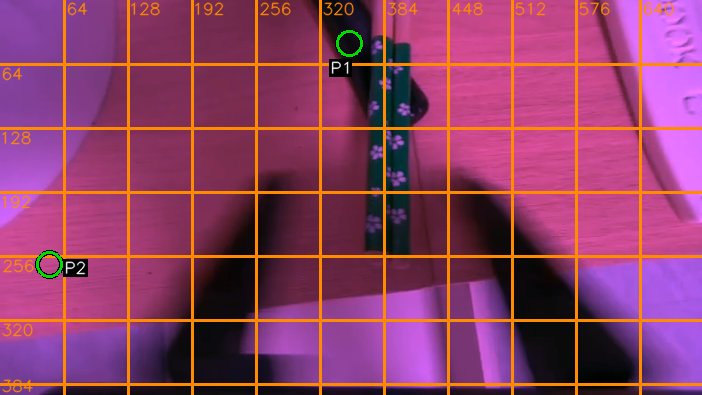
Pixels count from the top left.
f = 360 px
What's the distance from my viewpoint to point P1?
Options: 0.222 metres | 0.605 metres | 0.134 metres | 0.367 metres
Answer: 0.134 metres
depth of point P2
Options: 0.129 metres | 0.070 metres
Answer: 0.129 metres
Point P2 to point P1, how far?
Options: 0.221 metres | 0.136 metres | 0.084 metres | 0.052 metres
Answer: 0.136 metres
